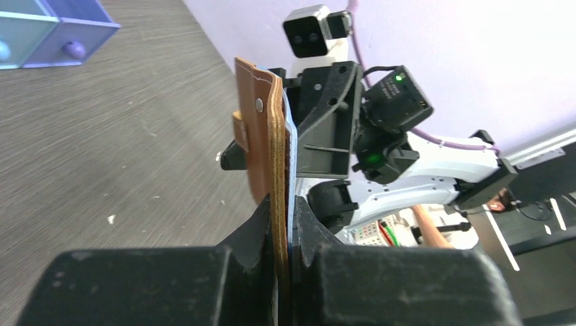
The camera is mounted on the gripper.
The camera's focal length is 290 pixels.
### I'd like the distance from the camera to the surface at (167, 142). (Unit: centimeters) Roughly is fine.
42 cm.

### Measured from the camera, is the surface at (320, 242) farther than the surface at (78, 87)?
No.

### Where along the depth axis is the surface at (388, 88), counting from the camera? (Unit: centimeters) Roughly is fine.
31 cm.

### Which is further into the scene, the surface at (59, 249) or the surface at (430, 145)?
The surface at (430, 145).

